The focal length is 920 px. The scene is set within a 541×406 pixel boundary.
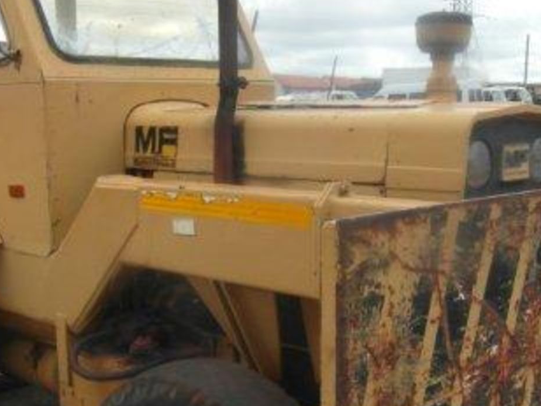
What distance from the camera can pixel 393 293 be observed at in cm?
199

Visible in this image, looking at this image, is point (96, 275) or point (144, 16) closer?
point (96, 275)

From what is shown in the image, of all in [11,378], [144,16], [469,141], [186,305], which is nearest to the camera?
[469,141]

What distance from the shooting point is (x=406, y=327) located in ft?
6.63

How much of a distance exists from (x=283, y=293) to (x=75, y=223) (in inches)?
36.5

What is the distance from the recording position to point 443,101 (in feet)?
10.5

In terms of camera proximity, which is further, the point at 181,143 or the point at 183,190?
the point at 181,143

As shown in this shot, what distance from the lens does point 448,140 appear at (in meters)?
2.64

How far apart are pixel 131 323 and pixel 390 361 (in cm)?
138

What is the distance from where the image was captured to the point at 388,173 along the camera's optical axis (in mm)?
2747

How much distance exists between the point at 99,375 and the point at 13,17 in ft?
4.32

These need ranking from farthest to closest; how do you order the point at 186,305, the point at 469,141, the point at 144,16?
the point at 144,16, the point at 186,305, the point at 469,141

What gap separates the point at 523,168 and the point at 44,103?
63.5 inches

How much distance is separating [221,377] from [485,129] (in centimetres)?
108

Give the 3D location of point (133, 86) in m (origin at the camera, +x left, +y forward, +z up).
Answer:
(0.51, 3.44, 0.43)

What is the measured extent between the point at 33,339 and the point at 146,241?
3.84 feet

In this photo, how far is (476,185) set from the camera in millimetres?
2732

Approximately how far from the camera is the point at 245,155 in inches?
121

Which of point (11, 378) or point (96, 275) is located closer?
point (96, 275)

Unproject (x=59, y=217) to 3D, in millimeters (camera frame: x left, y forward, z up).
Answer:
(745, 3241, -53)

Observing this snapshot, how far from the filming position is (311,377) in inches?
111

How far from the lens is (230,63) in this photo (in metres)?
2.86

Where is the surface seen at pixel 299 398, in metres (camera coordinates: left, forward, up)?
(-0.09, 2.90, -0.62)
